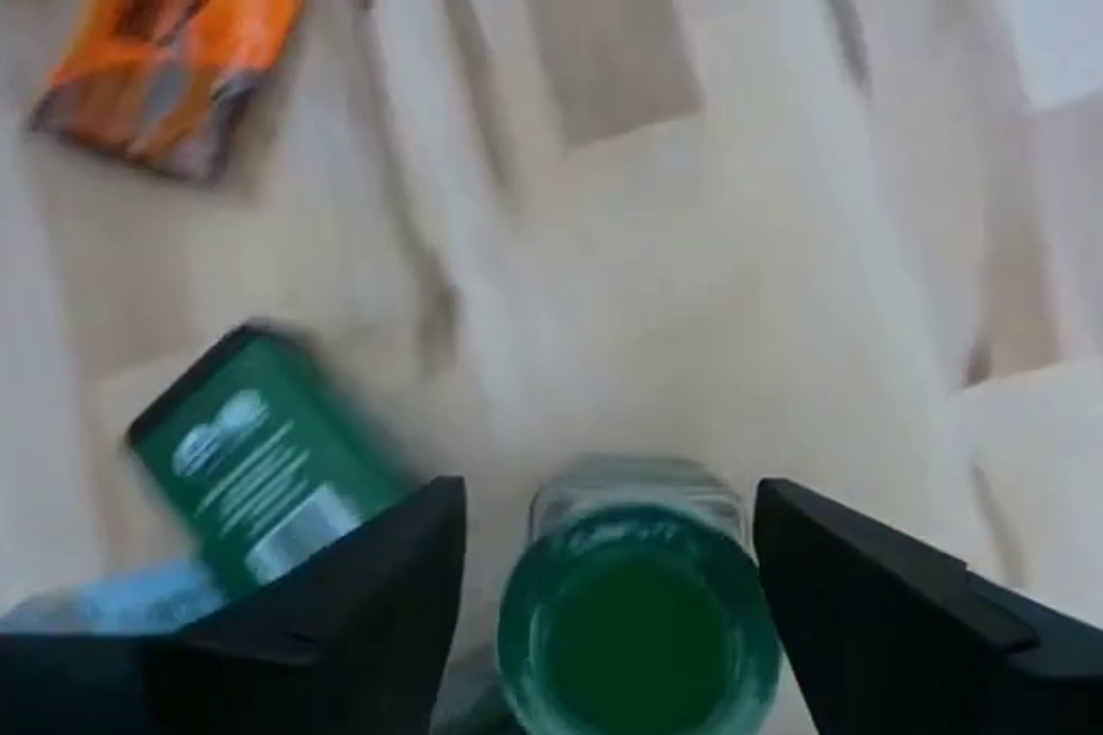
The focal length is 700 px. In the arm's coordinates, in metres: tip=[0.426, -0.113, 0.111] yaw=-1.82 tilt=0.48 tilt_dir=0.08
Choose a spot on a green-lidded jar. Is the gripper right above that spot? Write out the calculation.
Green-lidded jar: at (636, 634)
Going straight down, the gripper lands at: (605, 518)
Gap right in the picture ≈ 0.004 m
Gap up in the picture ≈ -0.016 m
Picture right, in the arm's axes = (cos(yaw), sin(yaw)) = (cos(-1.82), sin(-1.82)) = (-0.247, -0.969)
Picture up, in the arm's axes = (-sin(yaw), cos(yaw)) = (0.969, -0.247)
Move = gap right · picture right + gap up · picture up = 0.004 · (-0.247, -0.969) + (-0.016) · (0.969, -0.247) = (-0.016, 0.000) m
Goal = tip + move = (0.426, -0.113) + (-0.016, 0.000) = (0.410, -0.113) m
Length of the move = √((-0.016)² + 0.000²) = 0.016 m
Lined up (within 0.02 m)? 0.016 < 0.02, so yes
